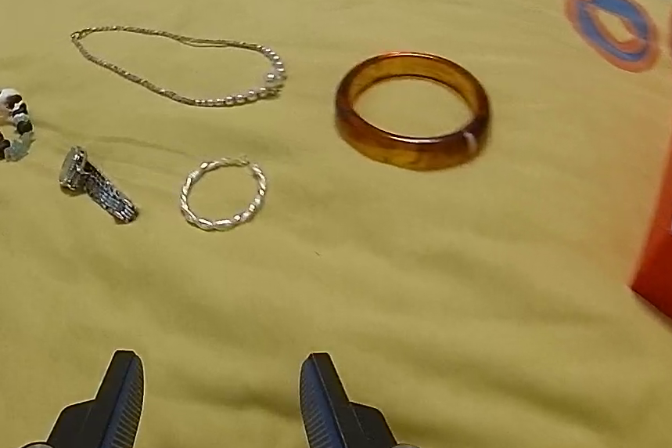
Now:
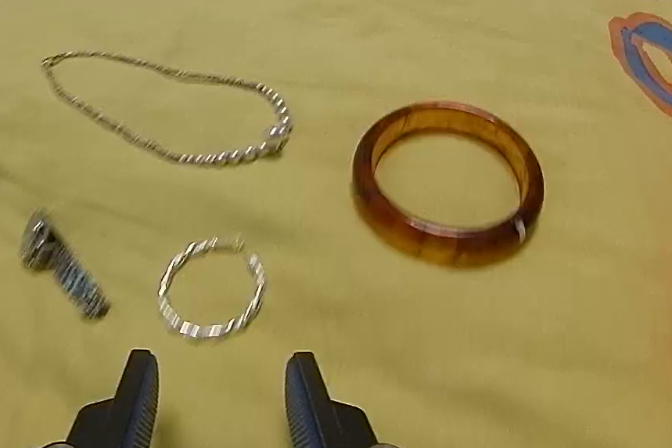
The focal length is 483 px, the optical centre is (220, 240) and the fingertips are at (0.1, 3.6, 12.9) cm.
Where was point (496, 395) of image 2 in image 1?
[453, 256]
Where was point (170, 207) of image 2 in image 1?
[187, 137]
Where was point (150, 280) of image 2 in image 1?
[172, 190]
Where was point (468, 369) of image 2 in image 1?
[430, 239]
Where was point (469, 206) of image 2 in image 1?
[427, 124]
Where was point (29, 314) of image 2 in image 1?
[68, 225]
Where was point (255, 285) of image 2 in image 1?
[259, 187]
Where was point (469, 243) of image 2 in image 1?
[427, 150]
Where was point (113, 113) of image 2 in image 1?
[135, 71]
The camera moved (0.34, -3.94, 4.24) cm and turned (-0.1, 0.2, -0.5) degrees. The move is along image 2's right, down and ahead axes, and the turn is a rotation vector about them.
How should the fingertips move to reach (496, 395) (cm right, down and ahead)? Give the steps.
Match in image 1: (453, 256)
Lens distortion: too large to triangulate
Depth ~ 12.4 cm
Right of the camera ~ 8.4 cm
Down from the camera ~ 4.7 cm
From the fingertips = (right, down, depth) - fingertips = (8.4, 4.7, 12.4) - (0.1, 3.6, 12.9) = (8.3, 1.1, -0.5) cm
If I closed now, would that point be between the fingertips? no
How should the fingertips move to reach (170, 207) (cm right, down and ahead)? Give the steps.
Match in image 1: (187, 137)
Lens distortion: small
Corrected for the turn = (187, 137) rotated by (0.1, -0.2, 0.5) degrees = (186, 136)
Shift in y = 136 - 207 = -71 px
Pixels from centre = 136 - 240 = -104 px
Depth = (focal length * move down - pixels from centre * move ahead) / shift = (483 * (-3.94) - (-104) * 4.24) / (-71) = (-1903.02 - (-440.96)) / (-71) = -1462.06 / (-71) = 20.6 cm
Right of the camera = (x - centre x) * depth / focal length = (170 - 220) * 20.6 / 483 = -2.1 cm
Down from the camera = (y - centre y) * depth / focal length = (207 - 240) * 20.6 / 483 = -1.4 cm
From the fingertips = (right, down, depth) - fingertips = (-2.1, -1.4, 20.6) - (0.1, 3.6, 12.9) = (-2.2, -5.0, 7.7) cm
If I closed now, would that point be between the fingertips? no
